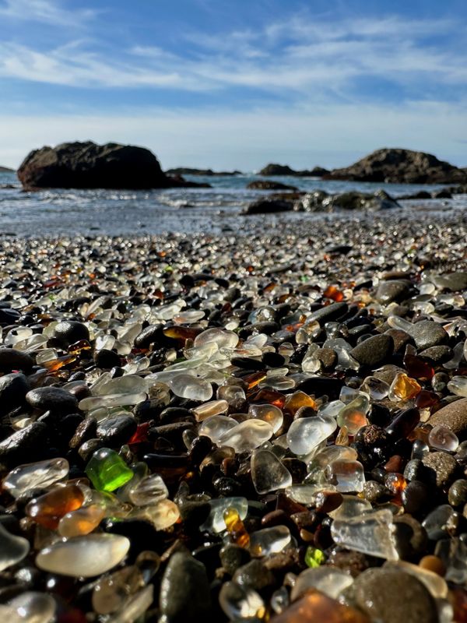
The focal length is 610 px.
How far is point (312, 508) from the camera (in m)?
0.144
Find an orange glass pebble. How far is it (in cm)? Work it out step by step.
Location: (54, 505)
Edge pixels: (30, 517), (82, 491)
Apparent size = √((82 - 30)² + (517 - 491)²) = 58 px
True size ≈ 1.3 cm
Distance from the camera = focal length · true size / apparent size = 610 · 1.3 / 58 = 13.7 cm
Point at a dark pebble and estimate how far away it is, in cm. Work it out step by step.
Location: (52, 399)
Edge pixels: (26, 395), (77, 404)
Apparent size = √((77 - 26)² + (404 - 395)²) = 52 px
True size ≈ 1.5 cm
Distance from the camera = focal length · true size / apparent size = 610 · 1.5 / 52 = 17.6 cm
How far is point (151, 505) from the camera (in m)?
0.143
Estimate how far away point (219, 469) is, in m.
0.158
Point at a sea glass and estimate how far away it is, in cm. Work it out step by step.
Location: (84, 555)
Edge pixels: (36, 563), (129, 547)
Apparent size = √((129 - 36)² + (563 - 547)²) = 94 px
True size ≈ 1.9 cm
Distance from the camera = focal length · true size / apparent size = 610 · 1.9 / 94 = 12.3 cm
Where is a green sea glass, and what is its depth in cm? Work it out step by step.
Location: (107, 470)
Edge pixels: (90, 458), (126, 482)
Apparent size = √((126 - 90)² + (482 - 458)²) = 43 px
True size ≈ 1.1 cm
Distance from the camera = focal length · true size / apparent size = 610 · 1.1 / 43 = 15.6 cm
